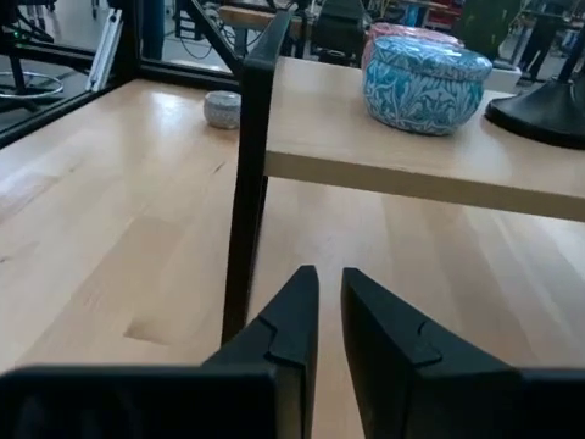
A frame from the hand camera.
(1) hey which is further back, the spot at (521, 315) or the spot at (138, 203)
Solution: The spot at (138, 203)
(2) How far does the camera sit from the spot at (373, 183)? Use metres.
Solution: 0.16 meters
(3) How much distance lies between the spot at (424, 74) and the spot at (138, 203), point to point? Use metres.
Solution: 0.28 meters
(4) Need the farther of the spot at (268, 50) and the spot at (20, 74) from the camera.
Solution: The spot at (20, 74)
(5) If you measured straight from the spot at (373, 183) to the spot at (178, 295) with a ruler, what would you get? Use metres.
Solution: 0.18 meters
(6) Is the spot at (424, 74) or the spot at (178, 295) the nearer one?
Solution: The spot at (424, 74)
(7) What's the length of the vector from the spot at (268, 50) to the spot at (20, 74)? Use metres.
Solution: 2.82 meters
